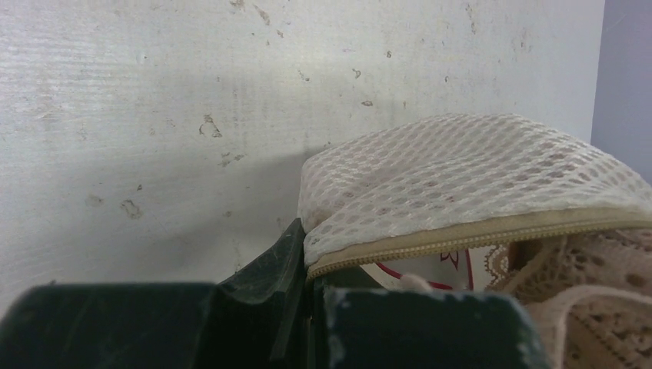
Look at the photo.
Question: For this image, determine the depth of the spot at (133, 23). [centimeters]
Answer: 16.1 cm

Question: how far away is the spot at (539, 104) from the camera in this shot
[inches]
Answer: 16.7 in

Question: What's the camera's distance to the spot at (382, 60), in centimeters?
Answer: 25.8 cm

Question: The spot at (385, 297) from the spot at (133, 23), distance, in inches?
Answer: 7.3 in

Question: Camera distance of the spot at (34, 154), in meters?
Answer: 0.146 m

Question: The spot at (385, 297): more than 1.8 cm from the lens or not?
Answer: yes

